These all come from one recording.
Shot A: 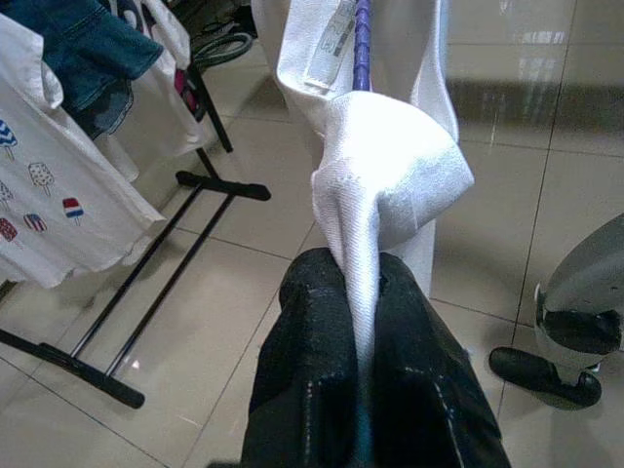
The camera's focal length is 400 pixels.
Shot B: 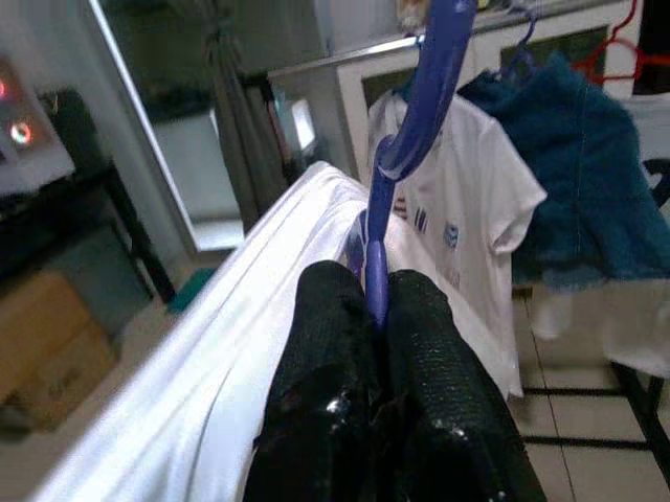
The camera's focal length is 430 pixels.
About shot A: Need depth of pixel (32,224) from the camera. 83.8 centimeters
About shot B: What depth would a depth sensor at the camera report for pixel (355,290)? 8.2 centimeters
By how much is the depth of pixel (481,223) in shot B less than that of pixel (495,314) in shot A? 20.4 centimeters
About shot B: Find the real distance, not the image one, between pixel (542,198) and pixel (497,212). 6.6 centimeters
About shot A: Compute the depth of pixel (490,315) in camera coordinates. 88.1 centimeters
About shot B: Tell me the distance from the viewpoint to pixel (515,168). 60.0 centimeters
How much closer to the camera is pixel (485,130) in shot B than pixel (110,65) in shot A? 15.1 centimeters
